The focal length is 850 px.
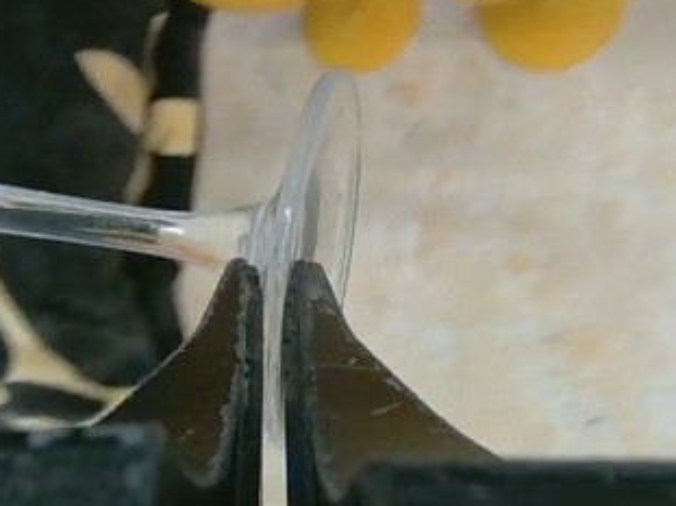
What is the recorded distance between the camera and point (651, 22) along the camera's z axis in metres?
0.414

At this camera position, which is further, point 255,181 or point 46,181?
point 255,181

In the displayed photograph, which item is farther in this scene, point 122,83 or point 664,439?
point 122,83

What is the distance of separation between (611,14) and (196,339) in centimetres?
37.1

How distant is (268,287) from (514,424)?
321 mm

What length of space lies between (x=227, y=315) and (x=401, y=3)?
38.7 cm

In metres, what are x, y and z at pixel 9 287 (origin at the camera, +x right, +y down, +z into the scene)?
(-0.168, 0.018, 0.425)

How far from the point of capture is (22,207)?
0.529ft

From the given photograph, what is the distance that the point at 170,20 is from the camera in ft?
1.699

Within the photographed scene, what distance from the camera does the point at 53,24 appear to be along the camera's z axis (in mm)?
425

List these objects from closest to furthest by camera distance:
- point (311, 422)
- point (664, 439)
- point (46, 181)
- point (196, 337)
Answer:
point (311, 422), point (196, 337), point (664, 439), point (46, 181)

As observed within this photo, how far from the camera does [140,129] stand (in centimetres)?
49.4

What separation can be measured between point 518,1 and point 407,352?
193 mm

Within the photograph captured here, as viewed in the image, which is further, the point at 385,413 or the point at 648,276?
the point at 648,276

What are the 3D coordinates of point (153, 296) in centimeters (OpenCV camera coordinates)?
(-11.1, 2.6, 50.6)

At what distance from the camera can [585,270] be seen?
42.0 centimetres

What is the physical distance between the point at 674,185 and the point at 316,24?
0.217m

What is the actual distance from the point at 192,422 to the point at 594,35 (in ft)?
1.278

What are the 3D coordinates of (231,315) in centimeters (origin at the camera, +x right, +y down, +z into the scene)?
(-1.5, 0.9, 11.7)

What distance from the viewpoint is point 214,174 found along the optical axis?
0.519m

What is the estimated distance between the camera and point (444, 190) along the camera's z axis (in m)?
0.454

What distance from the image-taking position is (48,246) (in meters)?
0.432

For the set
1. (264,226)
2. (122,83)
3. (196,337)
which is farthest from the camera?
(122,83)
